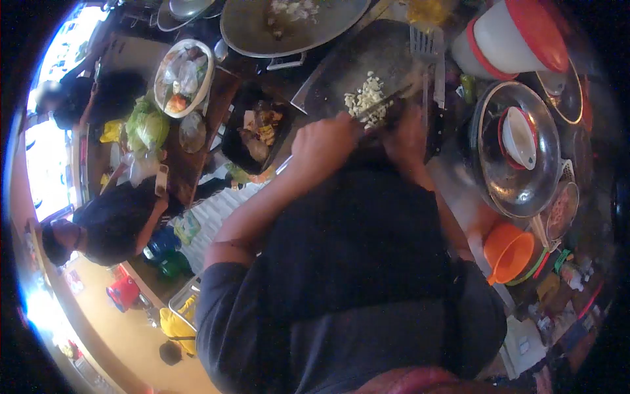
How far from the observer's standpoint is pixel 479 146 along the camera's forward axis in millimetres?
291

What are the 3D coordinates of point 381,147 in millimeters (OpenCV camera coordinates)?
(119, -100, 371)

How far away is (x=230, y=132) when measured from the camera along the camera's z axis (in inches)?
39.41

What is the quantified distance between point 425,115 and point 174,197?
3.454 ft

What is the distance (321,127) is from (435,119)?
26.4 cm

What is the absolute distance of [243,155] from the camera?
1.011 meters

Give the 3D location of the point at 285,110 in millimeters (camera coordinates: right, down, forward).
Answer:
(-177, -453, 957)

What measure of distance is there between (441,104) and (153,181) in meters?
1.210

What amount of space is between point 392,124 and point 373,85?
0.092m

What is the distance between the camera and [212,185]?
1.560 meters

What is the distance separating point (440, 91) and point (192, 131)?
876 mm

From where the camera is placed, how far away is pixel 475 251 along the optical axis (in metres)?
0.484

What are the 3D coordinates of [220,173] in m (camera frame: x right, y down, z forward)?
(-0.824, -0.212, 1.518)

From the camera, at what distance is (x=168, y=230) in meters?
1.664

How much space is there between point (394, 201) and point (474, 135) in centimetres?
23.0

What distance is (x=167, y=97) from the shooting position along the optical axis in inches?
20.80

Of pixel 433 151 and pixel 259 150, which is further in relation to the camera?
pixel 259 150

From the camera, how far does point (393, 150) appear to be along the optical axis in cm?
36.9

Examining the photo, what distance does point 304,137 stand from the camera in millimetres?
286
